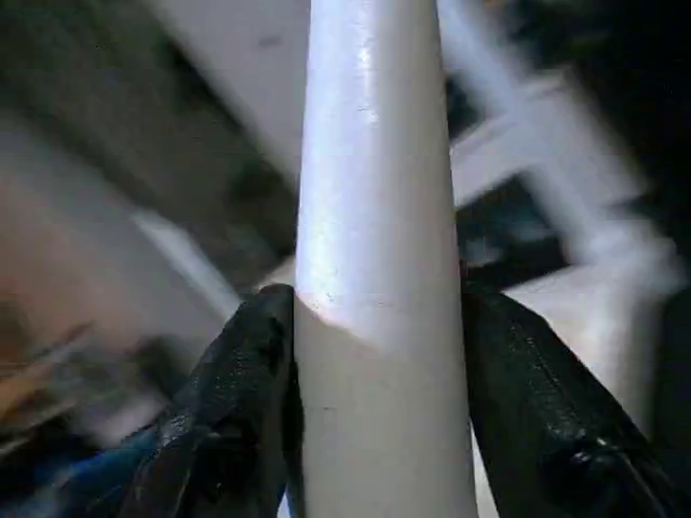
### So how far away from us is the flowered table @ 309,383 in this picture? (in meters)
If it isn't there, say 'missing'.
missing

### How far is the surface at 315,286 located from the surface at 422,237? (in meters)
Roughly 0.025 metres

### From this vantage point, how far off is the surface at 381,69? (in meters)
Roughly 0.101 metres

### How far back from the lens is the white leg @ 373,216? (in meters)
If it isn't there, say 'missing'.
Roughly 0.089 metres

